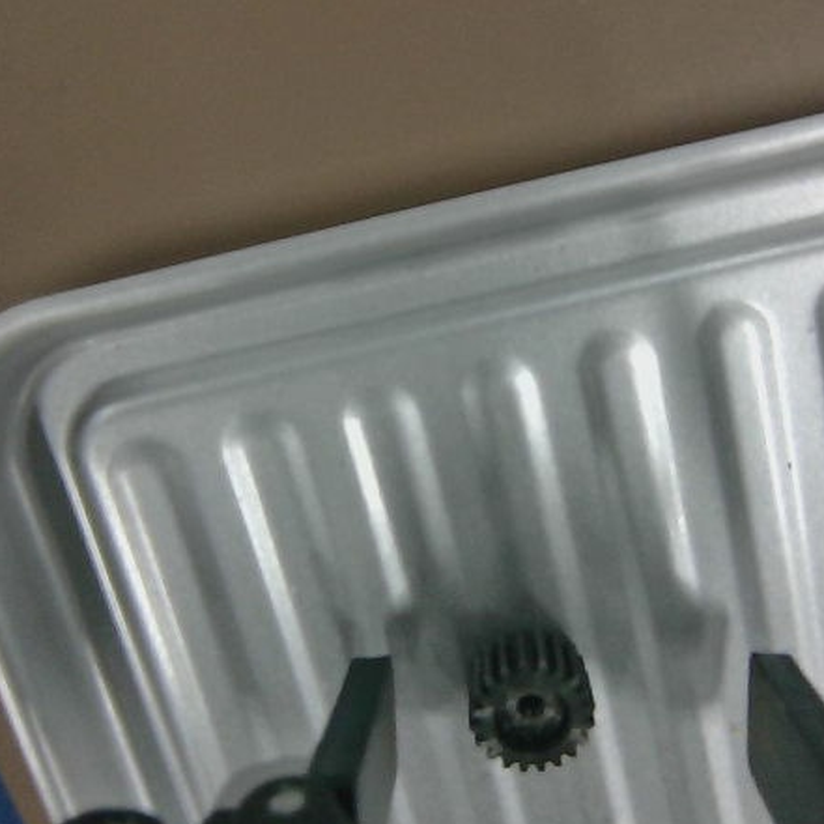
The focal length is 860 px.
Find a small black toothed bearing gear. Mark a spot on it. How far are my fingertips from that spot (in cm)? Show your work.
Where the fingertips would meet: at (570, 703), depth ≈ 16.0 cm
Small black toothed bearing gear: at (531, 707), depth ≈ 15.0 cm
Ahead = object depth − fingertip depth = 15.0 − 16.0 = -1.0 cm
Right of the fingertips ≈ -0.7 cm
Down from the fingertips ≈ -0.3 cm
Distance = √(ahead² + right² + down²) = √((-1.0)² + (-0.7)² + (-0.3)²) = 1.3 cm
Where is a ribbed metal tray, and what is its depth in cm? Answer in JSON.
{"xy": [701, 404], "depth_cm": 14.6}
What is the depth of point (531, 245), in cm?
13.9
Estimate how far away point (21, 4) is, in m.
0.130
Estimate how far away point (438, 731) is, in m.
0.157
